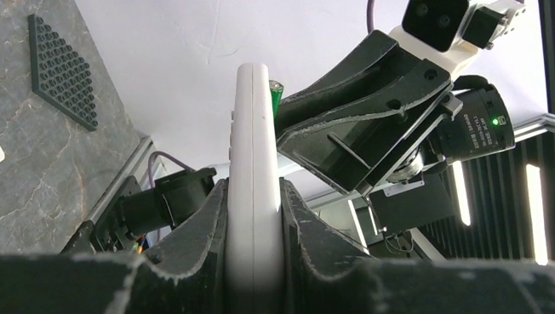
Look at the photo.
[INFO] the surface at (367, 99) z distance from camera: 22.2 cm
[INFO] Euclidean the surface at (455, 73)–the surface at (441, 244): 523.6 cm
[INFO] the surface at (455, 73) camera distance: 24.9 cm
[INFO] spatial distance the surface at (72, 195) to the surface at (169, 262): 44.2 cm
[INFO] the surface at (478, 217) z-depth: 393.2 cm
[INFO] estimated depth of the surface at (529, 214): 309.5 cm
